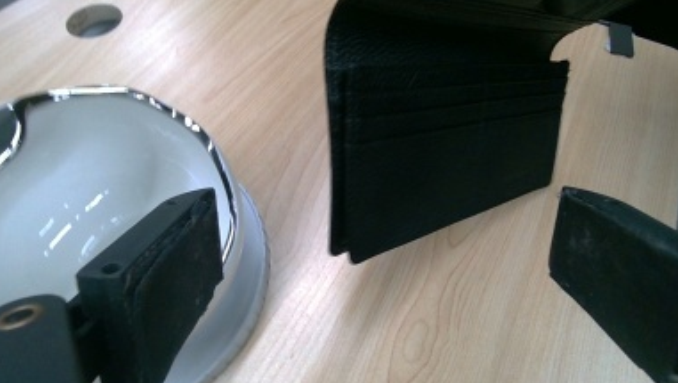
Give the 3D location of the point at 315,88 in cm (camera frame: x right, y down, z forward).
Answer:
(-1.9, -8.7, 32.4)

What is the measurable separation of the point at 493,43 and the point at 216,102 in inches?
8.44

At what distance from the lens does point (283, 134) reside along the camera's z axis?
300 millimetres

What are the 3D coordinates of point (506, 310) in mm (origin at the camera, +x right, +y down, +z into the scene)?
(102, 73, 235)

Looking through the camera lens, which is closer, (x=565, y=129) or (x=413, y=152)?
(x=413, y=152)

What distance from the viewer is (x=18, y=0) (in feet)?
1.216

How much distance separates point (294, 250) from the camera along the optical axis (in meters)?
0.254

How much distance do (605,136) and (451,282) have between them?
18.6cm

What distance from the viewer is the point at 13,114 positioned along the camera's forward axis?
15.5 centimetres

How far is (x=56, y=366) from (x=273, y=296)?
192 mm

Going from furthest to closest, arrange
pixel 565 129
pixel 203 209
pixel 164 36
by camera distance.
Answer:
pixel 164 36, pixel 565 129, pixel 203 209

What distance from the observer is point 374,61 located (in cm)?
15.6

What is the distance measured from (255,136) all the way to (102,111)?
0.399 feet

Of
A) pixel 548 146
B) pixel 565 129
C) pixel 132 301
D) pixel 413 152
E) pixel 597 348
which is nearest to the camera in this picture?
pixel 132 301

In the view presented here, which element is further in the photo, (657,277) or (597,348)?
(597,348)

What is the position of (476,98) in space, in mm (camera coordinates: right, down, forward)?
(71, -48, 198)

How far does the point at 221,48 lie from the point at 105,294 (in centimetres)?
32.5

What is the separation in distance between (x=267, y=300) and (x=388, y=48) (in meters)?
0.161

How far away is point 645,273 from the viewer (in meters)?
0.071

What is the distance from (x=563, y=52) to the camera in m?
0.353

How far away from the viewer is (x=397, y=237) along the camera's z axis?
18.9cm

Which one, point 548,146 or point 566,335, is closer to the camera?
point 566,335

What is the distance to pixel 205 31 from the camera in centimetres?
35.7
